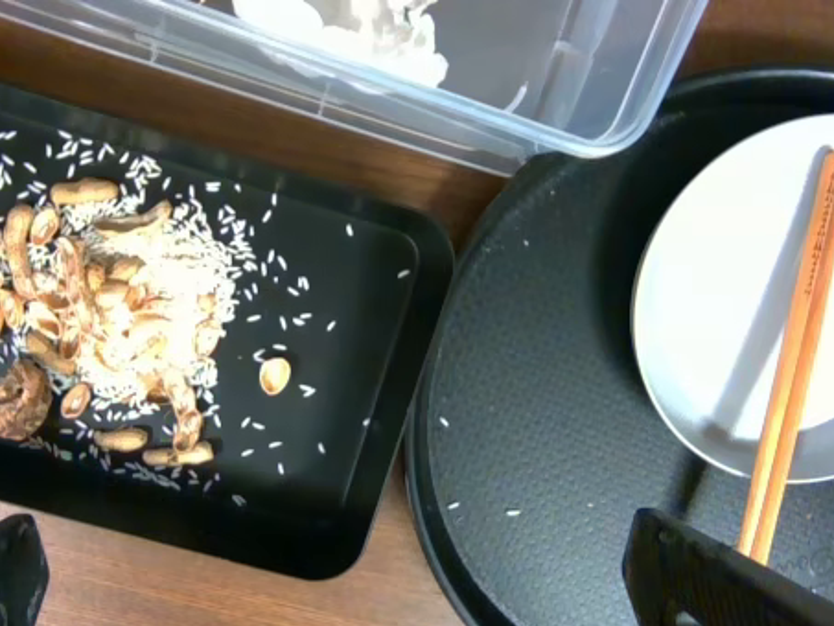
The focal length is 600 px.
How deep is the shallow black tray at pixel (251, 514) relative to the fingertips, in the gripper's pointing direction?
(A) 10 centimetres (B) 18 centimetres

(B) 18 centimetres

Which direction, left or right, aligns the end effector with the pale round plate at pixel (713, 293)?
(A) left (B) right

(B) right

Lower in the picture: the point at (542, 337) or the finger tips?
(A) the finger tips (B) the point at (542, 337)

(A) the finger tips

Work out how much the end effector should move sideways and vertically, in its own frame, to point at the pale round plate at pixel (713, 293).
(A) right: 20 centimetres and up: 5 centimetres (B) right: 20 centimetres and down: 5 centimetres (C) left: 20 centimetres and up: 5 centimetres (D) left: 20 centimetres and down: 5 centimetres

(B) right: 20 centimetres and down: 5 centimetres

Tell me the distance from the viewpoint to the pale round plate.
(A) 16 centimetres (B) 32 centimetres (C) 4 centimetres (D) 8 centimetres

(B) 32 centimetres

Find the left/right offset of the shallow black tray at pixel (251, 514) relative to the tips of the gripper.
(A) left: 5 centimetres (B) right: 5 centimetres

(A) left: 5 centimetres

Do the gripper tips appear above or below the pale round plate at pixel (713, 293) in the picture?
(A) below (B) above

(A) below

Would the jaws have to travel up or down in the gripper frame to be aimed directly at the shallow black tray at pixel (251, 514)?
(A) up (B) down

(B) down

